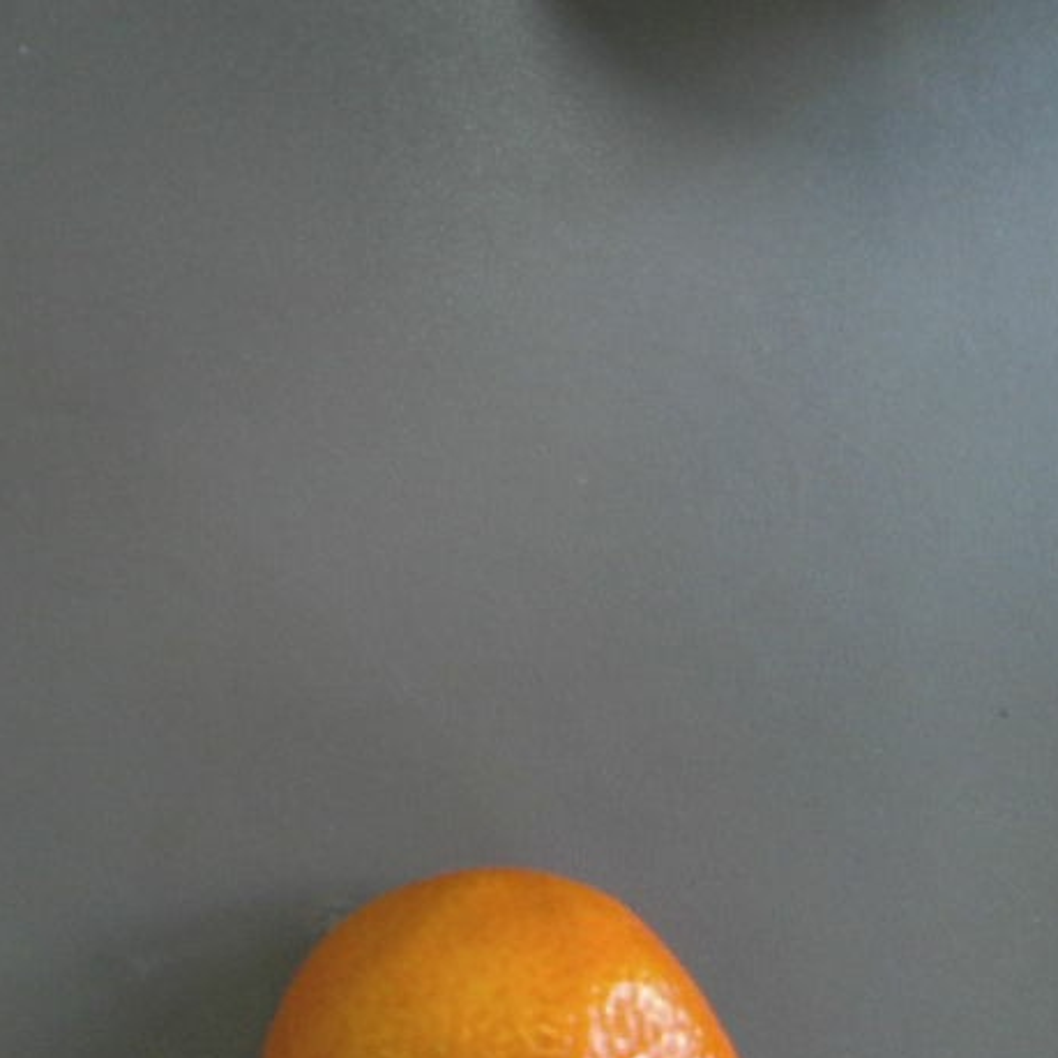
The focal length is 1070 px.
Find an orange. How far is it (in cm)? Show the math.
Position in the image: (485, 985)
Endpoints: (291, 987), (697, 987)
Apparent size = 697 - 291 = 406 px
True size ≈ 5.9 cm
Distance from the camera = focal length × true size / apparent size = 1070 × 5.9 / 406 = 15.5 cm
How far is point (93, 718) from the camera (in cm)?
19.2
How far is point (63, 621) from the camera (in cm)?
19.3
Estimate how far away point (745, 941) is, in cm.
19.2
